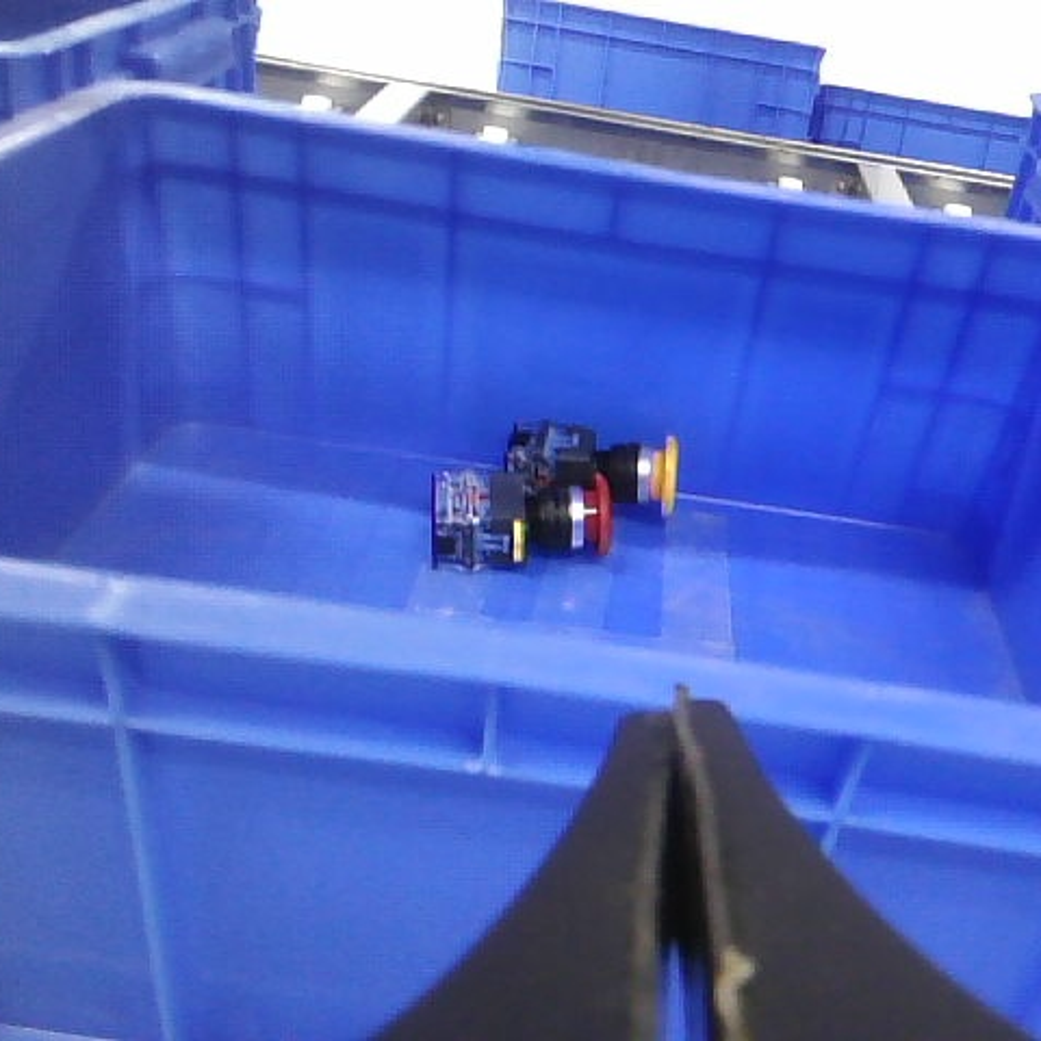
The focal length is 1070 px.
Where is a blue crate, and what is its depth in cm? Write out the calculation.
Location: (567, 53)
Edges: (503, 42), (813, 94)
Size in the image = √((813 - 503)² + (94 - 42)²) = 314 px
True size ≈ 42.1 cm
Distance = focal length × true size / size in the image = 1070 × 42.1 / 314 = 143.5 cm
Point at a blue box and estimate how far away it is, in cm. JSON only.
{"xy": [866, 120], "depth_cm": 178.1}
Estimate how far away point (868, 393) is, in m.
0.50
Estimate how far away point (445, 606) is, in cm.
44.8
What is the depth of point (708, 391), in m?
0.50
